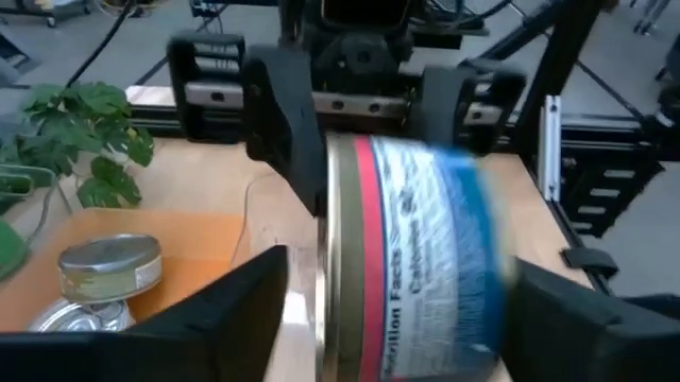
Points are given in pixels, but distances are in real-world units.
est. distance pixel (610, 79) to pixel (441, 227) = 337.7 cm
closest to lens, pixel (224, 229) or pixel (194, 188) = pixel (224, 229)
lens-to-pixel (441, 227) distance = 8.6 cm
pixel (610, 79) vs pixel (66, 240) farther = pixel (610, 79)
